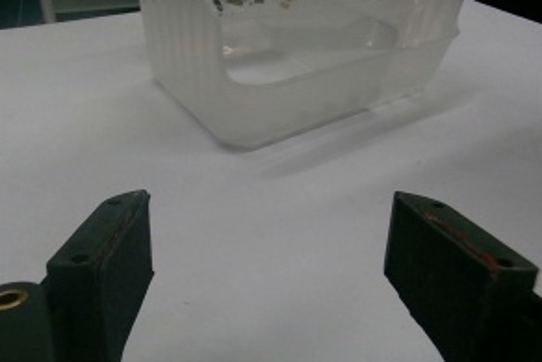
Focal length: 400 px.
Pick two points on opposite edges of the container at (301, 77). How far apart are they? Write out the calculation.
True span: about 23.2 cm
Opposite edges: (149, 61), (440, 61)
Apparent span = 440 - 149 = 291 px
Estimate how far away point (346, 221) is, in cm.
23.1
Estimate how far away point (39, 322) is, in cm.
6.2
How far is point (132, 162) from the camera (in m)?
0.254
